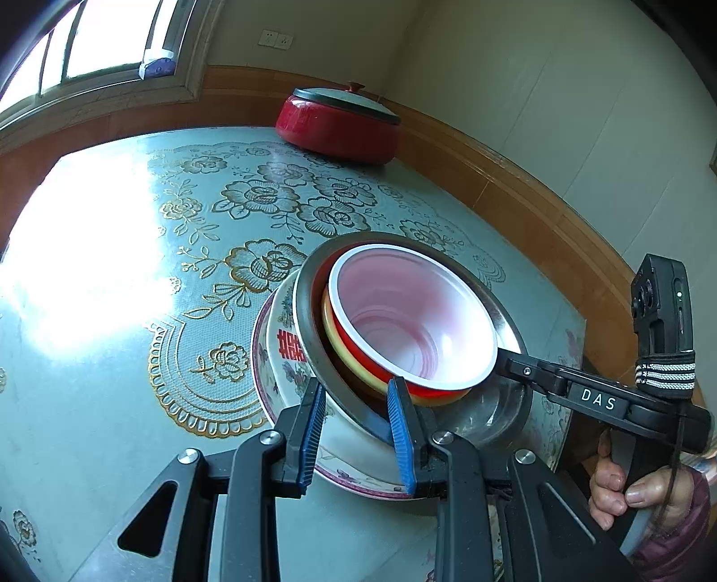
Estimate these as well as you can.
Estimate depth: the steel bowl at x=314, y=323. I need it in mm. Measured from the camera, the steel bowl at x=314, y=323 is 139 mm away.
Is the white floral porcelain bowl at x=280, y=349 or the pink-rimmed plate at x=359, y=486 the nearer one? Of the white floral porcelain bowl at x=280, y=349 and the pink-rimmed plate at x=359, y=486, the lower depth value goes to the pink-rimmed plate.
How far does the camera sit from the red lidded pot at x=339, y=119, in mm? The depth of the red lidded pot at x=339, y=119 is 487 mm.
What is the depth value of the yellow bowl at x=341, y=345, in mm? The distance between the lens and the yellow bowl at x=341, y=345 is 137 mm.
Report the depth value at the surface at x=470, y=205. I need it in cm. From the viewpoint of this photo, the surface at x=470, y=205 is 132.1 cm away.
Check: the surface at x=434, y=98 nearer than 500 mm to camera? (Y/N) N.
